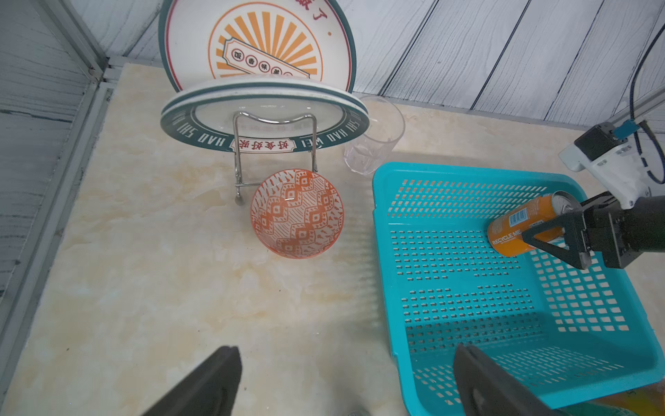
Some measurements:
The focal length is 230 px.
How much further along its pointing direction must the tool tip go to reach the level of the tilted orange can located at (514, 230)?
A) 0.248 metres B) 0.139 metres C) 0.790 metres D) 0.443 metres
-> A
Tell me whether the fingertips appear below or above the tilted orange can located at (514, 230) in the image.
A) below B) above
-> A
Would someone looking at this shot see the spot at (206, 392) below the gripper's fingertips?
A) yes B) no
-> A
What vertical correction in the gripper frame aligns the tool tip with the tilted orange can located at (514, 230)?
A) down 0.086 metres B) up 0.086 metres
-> A
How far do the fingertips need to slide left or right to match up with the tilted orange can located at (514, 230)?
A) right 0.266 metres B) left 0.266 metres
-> A
